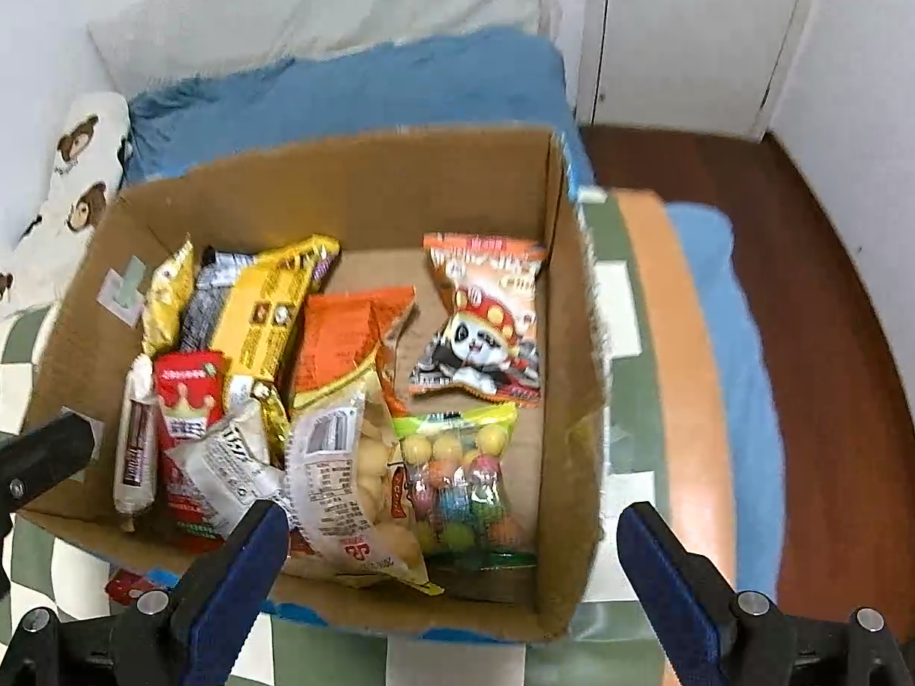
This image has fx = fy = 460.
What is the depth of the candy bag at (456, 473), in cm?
24.3
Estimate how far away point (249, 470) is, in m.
0.217
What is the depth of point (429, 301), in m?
0.297
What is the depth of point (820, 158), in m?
1.156
